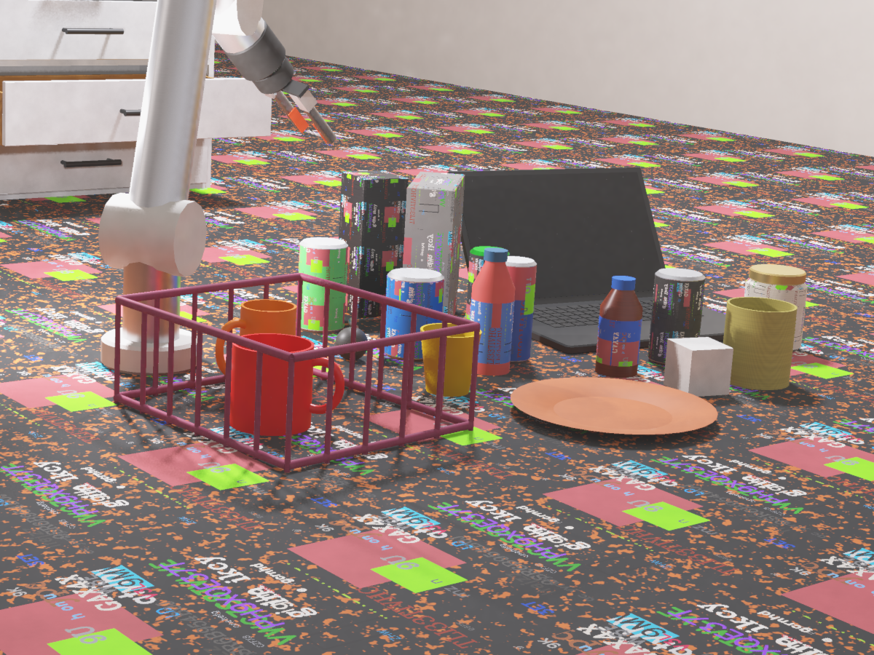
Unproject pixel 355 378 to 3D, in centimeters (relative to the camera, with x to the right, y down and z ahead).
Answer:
(-10.1, 6.3, 217.7)

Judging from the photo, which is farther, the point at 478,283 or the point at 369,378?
the point at 478,283

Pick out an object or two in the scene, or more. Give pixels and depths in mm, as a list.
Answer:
- can (674, 309): 2308 mm
- laptop (572, 244): 2666 mm

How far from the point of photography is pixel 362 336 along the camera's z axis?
2.249 m

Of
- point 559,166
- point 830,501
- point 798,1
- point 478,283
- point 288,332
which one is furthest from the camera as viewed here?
point 798,1

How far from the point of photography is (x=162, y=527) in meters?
1.623

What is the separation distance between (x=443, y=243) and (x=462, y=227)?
0.599 feet

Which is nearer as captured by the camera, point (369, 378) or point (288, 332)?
point (369, 378)

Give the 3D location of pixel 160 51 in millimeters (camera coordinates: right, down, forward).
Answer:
(-334, -334, 2130)

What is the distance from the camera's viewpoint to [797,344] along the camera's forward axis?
8.016ft

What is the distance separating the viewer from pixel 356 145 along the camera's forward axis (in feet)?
14.238

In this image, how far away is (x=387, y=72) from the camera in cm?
633.3

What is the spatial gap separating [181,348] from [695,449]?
635 mm

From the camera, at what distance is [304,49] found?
6.722 meters

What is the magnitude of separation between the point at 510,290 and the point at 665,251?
99.9 cm

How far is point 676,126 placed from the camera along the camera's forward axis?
16.978 feet

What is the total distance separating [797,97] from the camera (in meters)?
4.905

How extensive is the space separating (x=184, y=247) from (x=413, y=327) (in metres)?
0.308
